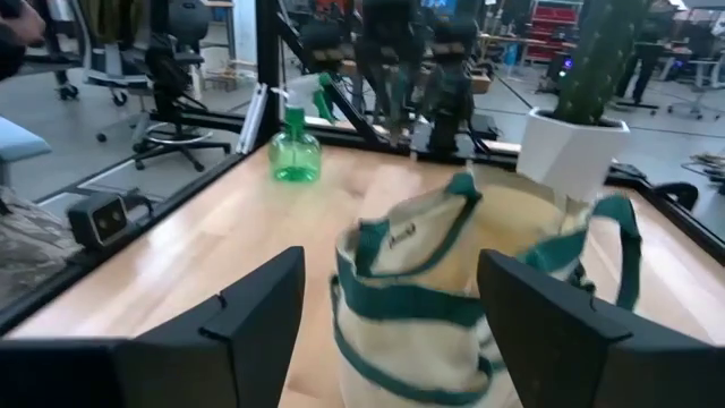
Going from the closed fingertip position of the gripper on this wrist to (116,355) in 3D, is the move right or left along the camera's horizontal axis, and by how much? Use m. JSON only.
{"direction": "left", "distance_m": 0.034}

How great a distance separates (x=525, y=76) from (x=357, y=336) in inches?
215.94

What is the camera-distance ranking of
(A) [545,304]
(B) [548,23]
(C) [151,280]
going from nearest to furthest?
1. (A) [545,304]
2. (C) [151,280]
3. (B) [548,23]

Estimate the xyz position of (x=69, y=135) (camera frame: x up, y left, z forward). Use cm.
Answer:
(54.2, 236.3, 296.2)

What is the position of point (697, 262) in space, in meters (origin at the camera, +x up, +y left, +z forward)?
(-0.078, -0.435, 0.471)

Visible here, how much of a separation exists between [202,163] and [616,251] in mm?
2557

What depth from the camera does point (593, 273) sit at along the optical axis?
1.417ft

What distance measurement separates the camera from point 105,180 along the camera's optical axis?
2.29 meters

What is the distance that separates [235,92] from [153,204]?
4114 mm

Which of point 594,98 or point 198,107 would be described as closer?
point 594,98

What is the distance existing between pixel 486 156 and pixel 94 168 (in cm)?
267.8

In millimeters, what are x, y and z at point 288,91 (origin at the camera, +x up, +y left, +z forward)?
(168, 110, 557)

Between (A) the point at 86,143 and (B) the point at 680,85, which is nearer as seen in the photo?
(A) the point at 86,143

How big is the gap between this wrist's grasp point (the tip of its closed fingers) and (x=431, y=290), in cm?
6.3

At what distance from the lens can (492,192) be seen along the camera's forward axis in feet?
1.02

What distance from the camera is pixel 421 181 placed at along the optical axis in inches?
24.89

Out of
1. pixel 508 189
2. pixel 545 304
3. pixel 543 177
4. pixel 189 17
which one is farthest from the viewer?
pixel 189 17

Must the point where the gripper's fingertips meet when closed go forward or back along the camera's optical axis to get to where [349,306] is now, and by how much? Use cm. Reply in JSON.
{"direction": "forward", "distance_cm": 6.8}

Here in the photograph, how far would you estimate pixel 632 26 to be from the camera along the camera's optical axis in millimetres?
458

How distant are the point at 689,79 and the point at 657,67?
1.260ft

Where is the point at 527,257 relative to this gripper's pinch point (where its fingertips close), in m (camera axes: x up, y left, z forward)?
(-0.011, -0.077, 0.085)

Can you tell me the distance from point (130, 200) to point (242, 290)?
43.3 cm

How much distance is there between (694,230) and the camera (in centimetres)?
52.4

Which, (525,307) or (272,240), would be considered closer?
(525,307)

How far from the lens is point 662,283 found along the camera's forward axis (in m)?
0.42

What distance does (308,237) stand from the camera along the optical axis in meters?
0.45

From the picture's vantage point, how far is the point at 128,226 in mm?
418
